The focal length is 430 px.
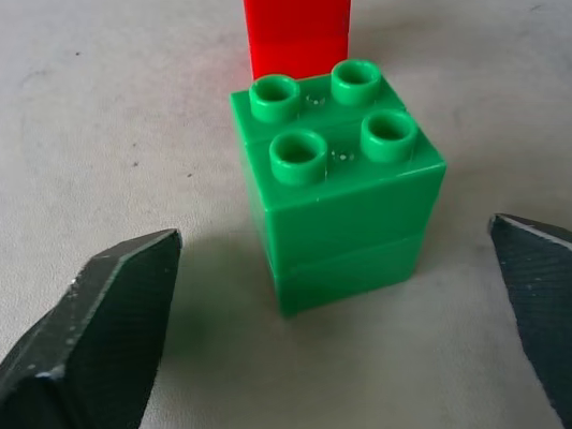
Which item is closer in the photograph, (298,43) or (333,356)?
(333,356)

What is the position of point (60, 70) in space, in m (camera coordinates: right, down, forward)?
(-0.082, -0.053, 0.155)

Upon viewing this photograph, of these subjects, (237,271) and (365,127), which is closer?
(365,127)

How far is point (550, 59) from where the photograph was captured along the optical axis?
143 mm

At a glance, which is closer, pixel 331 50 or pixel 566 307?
pixel 566 307

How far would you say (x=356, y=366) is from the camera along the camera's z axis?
0.09m

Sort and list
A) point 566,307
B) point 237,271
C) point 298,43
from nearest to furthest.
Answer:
1. point 566,307
2. point 237,271
3. point 298,43

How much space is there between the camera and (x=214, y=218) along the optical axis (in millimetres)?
110

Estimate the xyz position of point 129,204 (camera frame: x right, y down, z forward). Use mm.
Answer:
(-42, -3, 114)

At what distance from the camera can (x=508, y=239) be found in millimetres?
88

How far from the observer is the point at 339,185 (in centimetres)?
7.2

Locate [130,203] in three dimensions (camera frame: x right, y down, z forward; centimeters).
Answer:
(-4.1, -0.3, 11.4)

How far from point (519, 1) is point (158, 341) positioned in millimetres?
185

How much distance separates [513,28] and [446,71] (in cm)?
4.1

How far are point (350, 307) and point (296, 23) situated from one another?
82mm

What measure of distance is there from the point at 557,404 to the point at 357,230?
0.150ft

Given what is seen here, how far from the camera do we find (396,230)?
3.22 inches

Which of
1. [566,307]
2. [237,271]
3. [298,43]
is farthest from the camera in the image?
[298,43]

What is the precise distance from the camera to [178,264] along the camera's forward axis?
3.84 inches

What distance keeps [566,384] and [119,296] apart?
0.08 metres

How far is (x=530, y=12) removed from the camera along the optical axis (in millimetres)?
163

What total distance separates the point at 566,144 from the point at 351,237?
0.08 meters

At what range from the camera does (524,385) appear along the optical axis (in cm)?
8.0
